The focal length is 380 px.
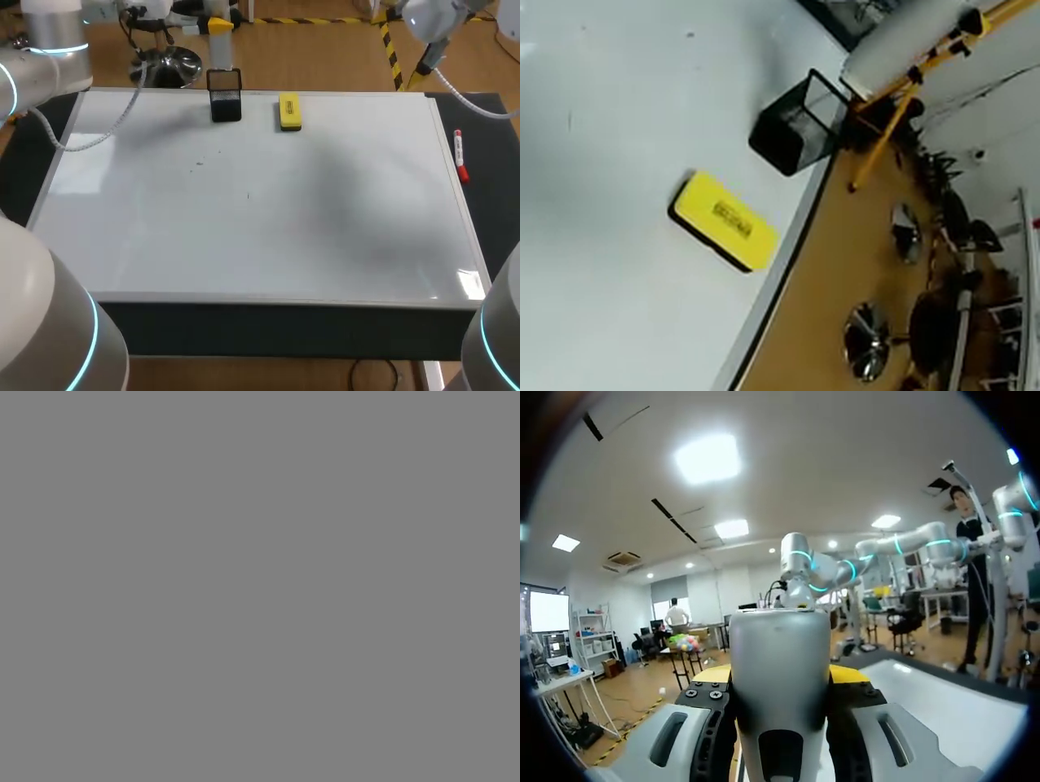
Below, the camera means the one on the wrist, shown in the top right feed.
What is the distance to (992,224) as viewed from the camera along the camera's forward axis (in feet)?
10.142

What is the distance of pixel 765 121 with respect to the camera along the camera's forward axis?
477mm

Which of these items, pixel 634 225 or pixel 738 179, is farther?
pixel 738 179

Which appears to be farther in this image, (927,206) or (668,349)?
(927,206)

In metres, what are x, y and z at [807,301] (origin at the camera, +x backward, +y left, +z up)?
(-1.519, -0.120, -0.429)

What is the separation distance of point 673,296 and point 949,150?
112.58 inches

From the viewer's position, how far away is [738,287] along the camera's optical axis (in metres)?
0.374

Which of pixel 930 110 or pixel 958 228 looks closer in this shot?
pixel 958 228

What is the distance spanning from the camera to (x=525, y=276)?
0.241 metres

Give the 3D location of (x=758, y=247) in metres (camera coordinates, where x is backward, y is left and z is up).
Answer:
(-0.376, 0.021, -0.052)

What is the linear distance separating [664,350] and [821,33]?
0.635 m

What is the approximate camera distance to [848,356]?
1.585 m

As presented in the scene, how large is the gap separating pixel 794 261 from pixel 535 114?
1.054 feet

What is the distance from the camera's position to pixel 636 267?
1.010ft

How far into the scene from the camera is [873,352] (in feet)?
5.434

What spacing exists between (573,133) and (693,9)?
27.9 centimetres

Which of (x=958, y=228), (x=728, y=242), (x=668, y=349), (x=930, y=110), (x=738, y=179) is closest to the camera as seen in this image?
(x=668, y=349)

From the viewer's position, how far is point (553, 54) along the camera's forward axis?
1.049 feet

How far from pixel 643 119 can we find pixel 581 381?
25.8cm

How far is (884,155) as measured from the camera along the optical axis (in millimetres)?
2387

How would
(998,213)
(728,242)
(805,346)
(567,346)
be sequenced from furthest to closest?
(998,213) → (805,346) → (728,242) → (567,346)

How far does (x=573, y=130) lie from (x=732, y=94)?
8.47 inches

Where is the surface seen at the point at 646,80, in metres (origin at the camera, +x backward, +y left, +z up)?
(-0.386, 0.140, 0.130)
